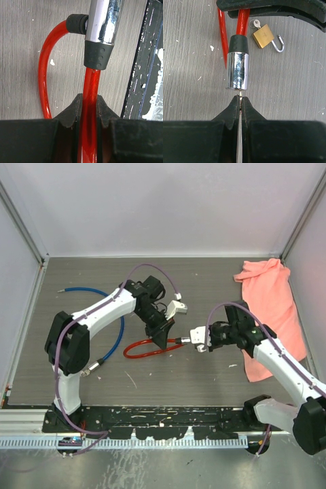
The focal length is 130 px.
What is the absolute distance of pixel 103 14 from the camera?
0.092 metres

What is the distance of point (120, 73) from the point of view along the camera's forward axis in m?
0.300

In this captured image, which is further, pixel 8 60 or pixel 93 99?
pixel 8 60

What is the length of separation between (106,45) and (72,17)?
0.045 metres

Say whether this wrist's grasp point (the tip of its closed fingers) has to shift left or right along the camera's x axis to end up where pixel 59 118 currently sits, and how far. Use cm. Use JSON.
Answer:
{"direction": "left", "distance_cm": 2.1}

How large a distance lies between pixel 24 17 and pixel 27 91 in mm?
108

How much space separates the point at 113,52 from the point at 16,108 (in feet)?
0.679

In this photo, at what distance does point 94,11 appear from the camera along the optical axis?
95mm

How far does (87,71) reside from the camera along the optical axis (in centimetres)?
11.1

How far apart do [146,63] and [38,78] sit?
26.8 centimetres

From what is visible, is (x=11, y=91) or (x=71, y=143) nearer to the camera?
(x=71, y=143)

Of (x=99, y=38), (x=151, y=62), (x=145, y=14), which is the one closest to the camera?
(x=99, y=38)

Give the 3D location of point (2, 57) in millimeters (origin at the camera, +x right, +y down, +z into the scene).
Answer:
(-109, -33, 191)

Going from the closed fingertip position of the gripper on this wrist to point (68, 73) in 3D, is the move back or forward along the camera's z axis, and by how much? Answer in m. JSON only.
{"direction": "forward", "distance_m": 0.093}

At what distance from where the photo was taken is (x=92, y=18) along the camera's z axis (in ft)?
0.316

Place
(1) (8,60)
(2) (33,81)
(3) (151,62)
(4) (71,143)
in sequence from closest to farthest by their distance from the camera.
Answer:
1. (4) (71,143)
2. (1) (8,60)
3. (2) (33,81)
4. (3) (151,62)

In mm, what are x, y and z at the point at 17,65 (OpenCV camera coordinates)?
(-94, -24, 202)

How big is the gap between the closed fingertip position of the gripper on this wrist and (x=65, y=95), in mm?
109

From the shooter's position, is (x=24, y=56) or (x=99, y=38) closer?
(x=99, y=38)

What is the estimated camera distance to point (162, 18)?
12.47 inches

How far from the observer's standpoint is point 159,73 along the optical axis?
1.198 ft

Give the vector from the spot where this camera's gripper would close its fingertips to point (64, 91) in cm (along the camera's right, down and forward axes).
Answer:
(-3.9, 0.1, 9.8)

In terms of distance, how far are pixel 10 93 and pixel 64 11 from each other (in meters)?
0.152

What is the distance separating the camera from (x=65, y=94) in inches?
9.85

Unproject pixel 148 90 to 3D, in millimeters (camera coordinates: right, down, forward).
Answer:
(187, 25, 361)

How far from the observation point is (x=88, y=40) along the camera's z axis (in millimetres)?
101

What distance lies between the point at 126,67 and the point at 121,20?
4.00 inches
